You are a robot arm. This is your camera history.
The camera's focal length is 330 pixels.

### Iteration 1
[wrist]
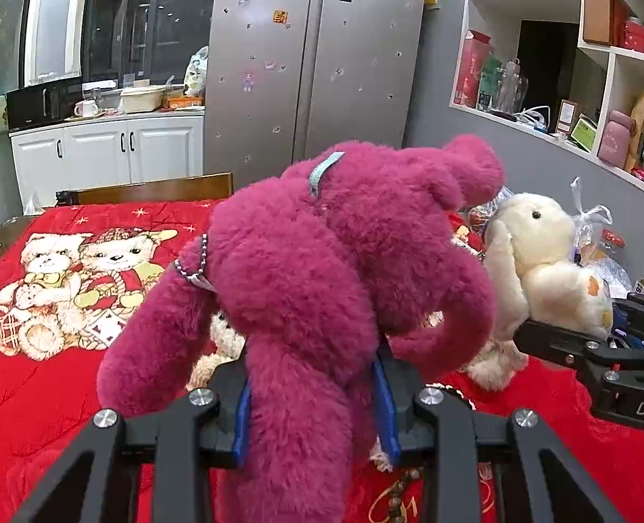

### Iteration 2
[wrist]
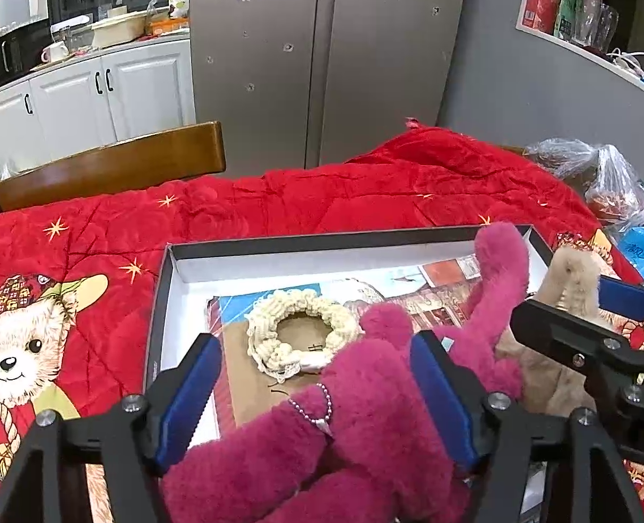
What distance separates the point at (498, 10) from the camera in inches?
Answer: 27.7 inches.
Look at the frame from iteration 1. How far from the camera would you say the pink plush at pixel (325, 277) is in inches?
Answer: 3.7 inches.
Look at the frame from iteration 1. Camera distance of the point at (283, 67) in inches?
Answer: 44.8 inches.
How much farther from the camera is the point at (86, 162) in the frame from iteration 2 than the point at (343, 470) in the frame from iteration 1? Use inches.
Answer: 11.3 inches.
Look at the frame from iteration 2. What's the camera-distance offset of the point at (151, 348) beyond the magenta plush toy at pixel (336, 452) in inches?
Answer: 1.6 inches.
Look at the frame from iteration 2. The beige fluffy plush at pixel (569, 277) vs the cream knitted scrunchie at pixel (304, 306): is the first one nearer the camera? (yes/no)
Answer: Yes.
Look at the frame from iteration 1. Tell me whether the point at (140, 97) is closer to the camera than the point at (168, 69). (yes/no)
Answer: Yes.
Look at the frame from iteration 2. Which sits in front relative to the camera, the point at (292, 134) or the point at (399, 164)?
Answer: The point at (399, 164).
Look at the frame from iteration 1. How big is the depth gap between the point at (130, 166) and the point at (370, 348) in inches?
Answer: 57.1 inches.
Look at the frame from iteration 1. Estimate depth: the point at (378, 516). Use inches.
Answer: 7.5 inches.
